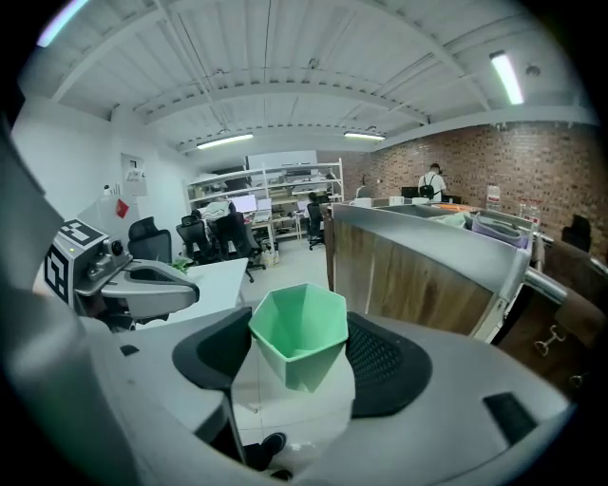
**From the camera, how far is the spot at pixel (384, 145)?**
3.56 m

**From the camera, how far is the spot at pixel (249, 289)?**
1.84 m

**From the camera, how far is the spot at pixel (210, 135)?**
2.59 m

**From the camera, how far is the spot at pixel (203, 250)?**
2.28 m

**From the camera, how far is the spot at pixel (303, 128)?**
3.06 m

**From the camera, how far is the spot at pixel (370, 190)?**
4.72 m

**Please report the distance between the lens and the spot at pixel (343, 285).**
0.76 m

